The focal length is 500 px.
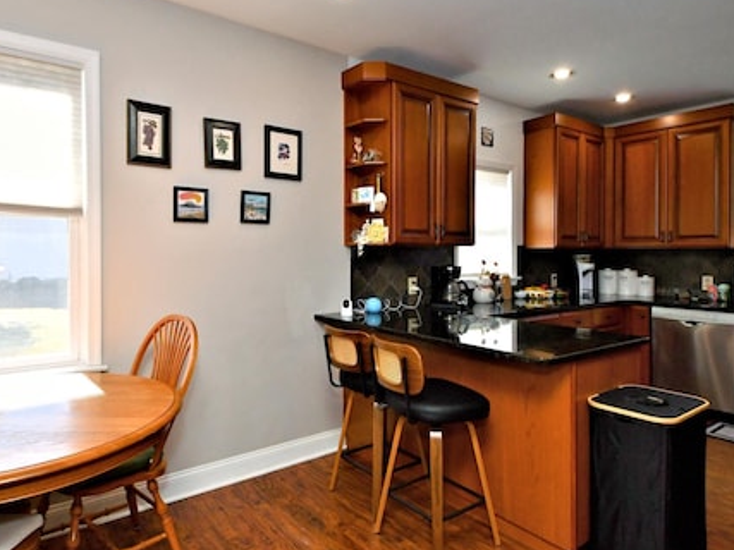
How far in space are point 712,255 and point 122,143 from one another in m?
4.67

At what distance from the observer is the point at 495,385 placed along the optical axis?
7.80 feet

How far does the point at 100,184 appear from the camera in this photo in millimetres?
2403

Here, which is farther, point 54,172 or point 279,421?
point 279,421

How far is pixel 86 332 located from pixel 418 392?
5.32ft

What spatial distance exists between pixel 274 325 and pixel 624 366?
1903 mm

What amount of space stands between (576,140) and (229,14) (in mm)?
3169

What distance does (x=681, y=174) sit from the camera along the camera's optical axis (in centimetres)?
430

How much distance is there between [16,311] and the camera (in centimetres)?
229

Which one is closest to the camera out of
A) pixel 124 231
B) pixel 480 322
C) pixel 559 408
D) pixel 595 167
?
pixel 559 408

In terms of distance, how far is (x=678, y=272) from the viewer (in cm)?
465

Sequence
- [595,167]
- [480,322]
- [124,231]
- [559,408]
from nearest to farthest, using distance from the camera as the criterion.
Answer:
[559,408] < [124,231] < [480,322] < [595,167]

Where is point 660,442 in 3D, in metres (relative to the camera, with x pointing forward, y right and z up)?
(1.83, 1.05, -0.60)

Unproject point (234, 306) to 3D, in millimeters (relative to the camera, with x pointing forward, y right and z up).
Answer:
(2893, -775, -185)

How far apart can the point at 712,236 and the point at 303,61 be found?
139 inches

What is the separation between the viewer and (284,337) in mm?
3107

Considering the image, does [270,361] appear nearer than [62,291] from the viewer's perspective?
No

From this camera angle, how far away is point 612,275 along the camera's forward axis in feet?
16.2

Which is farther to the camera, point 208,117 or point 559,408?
point 208,117

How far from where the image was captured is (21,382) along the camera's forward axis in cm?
208

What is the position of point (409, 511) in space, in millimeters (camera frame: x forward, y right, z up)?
(2552, 215, -1197)

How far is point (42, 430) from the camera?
155 centimetres

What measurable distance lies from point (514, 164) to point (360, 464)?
9.63 ft
